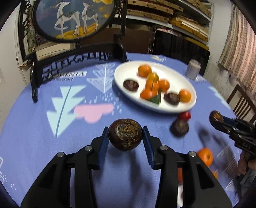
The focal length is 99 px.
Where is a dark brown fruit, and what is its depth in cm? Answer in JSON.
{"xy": [125, 134], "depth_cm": 10.2}
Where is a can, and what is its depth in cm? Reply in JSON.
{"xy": [192, 69], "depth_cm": 36.1}
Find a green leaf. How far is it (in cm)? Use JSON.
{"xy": [156, 99], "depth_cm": 19.1}
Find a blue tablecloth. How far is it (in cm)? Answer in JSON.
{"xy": [48, 141], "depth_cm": 13.5}
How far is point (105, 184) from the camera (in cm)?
10.8
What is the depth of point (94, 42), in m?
0.88
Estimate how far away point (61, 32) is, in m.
0.19
